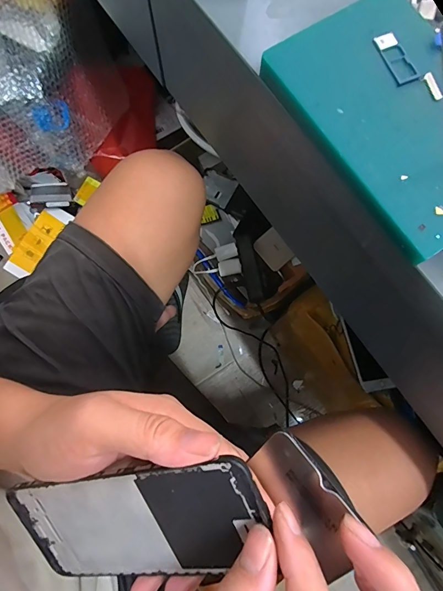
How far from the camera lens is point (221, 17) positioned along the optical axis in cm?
25.3

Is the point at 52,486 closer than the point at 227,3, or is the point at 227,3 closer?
the point at 52,486

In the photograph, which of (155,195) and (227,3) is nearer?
(227,3)

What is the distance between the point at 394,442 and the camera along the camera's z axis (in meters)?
0.41

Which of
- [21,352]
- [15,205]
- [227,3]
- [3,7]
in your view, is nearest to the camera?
[227,3]

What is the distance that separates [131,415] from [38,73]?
2.389ft

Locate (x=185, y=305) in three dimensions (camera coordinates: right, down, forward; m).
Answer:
(-0.094, 0.027, 0.939)

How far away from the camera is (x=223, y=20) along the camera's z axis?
0.25 m

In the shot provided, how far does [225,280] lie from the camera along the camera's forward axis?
2.371 ft

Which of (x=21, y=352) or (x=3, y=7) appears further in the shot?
(x=3, y=7)

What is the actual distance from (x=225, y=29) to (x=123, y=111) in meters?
0.66

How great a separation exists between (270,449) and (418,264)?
14.0 centimetres

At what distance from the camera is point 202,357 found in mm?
922

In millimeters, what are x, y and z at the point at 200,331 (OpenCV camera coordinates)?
(-54, 93, 937)

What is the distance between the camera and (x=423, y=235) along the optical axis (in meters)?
0.20

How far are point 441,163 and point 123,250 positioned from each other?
29.7cm

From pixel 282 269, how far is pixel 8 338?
51.6 centimetres

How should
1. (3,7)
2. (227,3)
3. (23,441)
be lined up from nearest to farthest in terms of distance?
(23,441) < (227,3) < (3,7)

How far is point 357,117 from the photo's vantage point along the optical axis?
0.22 metres

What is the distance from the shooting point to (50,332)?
1.251ft

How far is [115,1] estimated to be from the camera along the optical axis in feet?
2.31

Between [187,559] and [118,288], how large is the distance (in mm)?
266

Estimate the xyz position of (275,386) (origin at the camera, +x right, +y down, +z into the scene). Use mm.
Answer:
(136, 232, 905)
